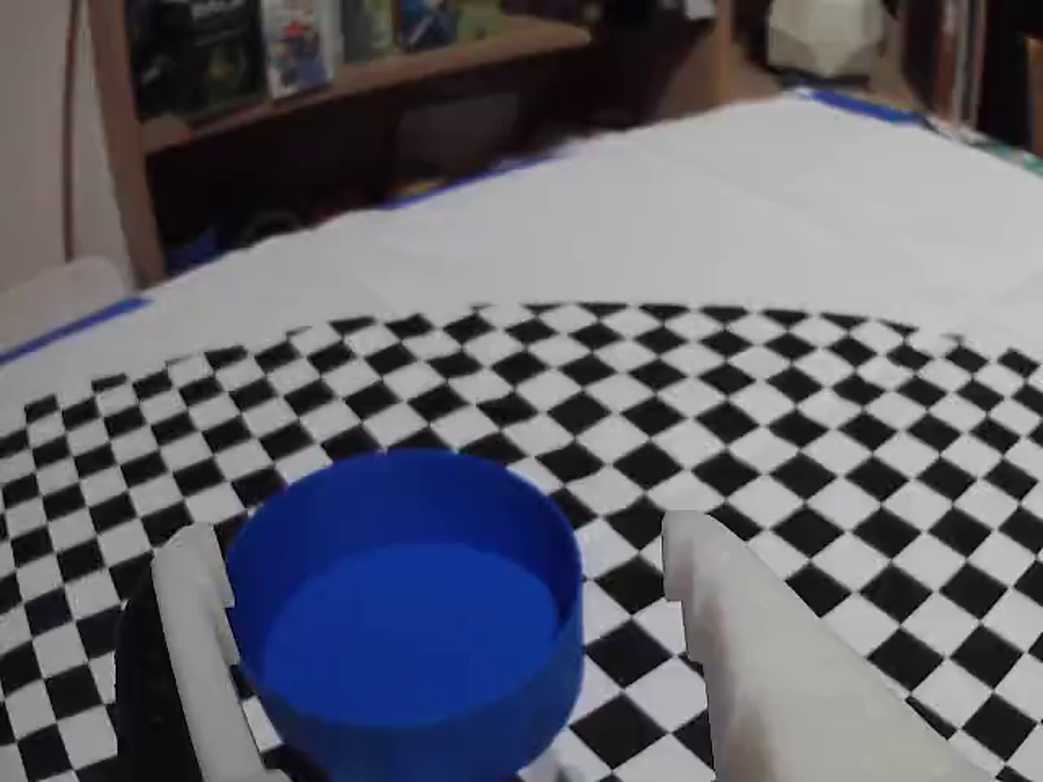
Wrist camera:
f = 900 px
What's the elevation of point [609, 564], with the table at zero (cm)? 0.0 centimeters.
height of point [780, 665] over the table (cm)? 13.9 centimeters.
